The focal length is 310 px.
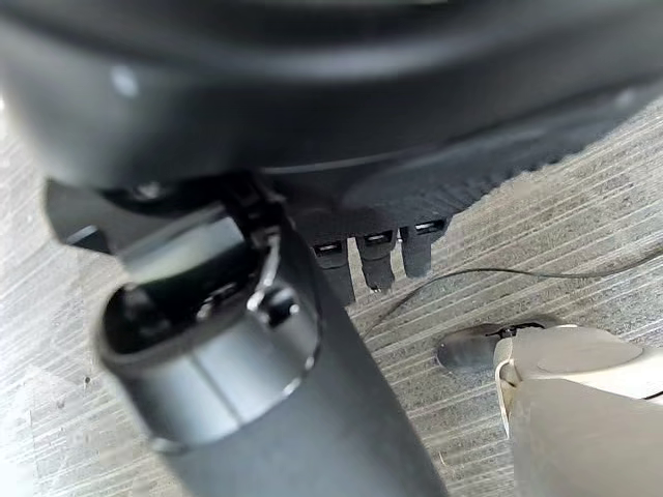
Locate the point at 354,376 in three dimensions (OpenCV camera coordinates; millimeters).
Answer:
(5, 26, 70)

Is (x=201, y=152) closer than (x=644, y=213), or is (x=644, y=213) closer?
(x=201, y=152)

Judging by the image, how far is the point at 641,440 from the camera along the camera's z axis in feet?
0.423

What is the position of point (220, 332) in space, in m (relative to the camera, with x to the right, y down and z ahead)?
(-0.020, 0.013, 0.055)

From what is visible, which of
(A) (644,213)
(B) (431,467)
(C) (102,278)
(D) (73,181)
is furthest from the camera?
(C) (102,278)

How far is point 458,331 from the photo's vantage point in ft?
1.755

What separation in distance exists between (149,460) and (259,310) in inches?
37.48

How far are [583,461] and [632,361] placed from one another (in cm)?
11.1

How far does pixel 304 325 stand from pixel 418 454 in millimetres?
50

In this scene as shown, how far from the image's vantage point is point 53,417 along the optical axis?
3.051 feet

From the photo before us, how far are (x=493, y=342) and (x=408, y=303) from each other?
145 millimetres

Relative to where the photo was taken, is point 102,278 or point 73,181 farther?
point 102,278

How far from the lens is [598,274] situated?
1.575 ft

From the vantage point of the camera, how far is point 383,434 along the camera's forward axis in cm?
7.2

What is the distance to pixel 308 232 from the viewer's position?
0.094 m

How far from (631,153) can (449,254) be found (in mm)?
300

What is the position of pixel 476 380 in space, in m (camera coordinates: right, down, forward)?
(0.243, 0.202, 0.523)

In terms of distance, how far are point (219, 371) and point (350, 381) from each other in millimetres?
29

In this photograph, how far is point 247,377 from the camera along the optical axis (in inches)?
2.22

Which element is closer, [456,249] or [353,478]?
[353,478]

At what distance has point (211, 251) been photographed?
0.060 m

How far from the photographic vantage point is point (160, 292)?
0.204ft

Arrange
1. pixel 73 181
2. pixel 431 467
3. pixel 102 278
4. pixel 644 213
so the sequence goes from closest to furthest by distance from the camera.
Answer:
1. pixel 73 181
2. pixel 431 467
3. pixel 644 213
4. pixel 102 278
